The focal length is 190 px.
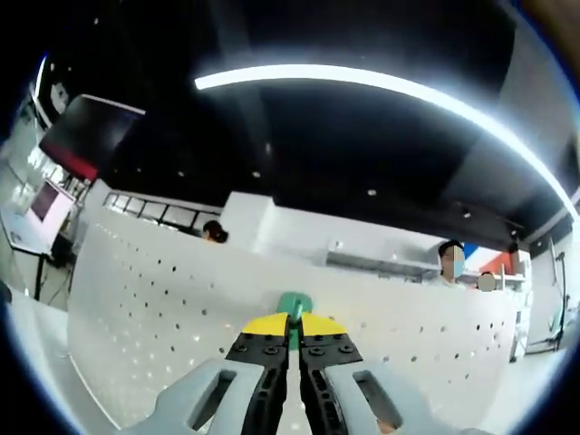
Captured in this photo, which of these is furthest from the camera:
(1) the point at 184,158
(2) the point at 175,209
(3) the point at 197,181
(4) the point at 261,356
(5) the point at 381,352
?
(2) the point at 175,209

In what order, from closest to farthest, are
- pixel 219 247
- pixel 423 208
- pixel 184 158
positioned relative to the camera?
pixel 219 247 < pixel 423 208 < pixel 184 158

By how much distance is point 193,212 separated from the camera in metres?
3.845

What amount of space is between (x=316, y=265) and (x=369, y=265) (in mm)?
725

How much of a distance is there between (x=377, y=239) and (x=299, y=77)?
2334mm

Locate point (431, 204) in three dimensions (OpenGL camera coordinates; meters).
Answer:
(1.904, 0.268, -2.126)

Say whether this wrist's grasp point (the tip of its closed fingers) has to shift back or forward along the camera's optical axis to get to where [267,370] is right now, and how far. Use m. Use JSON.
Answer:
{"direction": "back", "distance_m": 0.076}

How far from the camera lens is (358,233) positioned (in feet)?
8.939

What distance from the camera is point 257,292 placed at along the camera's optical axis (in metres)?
0.146

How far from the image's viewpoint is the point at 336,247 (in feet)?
6.962

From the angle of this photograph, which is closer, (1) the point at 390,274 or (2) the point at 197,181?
(1) the point at 390,274

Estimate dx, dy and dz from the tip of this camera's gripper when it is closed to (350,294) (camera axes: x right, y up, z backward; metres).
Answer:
(0.033, 0.001, -0.009)

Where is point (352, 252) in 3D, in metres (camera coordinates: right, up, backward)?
(0.671, -0.319, -2.064)

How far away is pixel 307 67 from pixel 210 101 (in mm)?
1236

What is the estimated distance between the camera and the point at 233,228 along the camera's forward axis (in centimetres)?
277.1

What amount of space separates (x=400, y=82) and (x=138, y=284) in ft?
5.467

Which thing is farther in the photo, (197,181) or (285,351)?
(197,181)

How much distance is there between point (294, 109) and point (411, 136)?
1.217 metres

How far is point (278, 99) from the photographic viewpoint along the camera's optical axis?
1.589 m

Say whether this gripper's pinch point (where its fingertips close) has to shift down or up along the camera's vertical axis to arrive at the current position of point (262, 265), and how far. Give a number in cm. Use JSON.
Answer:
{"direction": "up", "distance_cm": 2.0}

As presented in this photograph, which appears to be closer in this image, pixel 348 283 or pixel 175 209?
pixel 348 283

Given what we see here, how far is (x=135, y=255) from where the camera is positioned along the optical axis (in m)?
0.177

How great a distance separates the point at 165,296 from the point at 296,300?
0.132 m

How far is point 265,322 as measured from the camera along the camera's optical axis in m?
0.093

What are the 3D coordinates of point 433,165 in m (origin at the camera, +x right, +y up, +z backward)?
(1.586, 0.661, -1.667)

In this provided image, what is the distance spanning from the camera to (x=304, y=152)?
2.109 m

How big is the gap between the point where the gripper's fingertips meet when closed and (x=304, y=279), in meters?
0.022
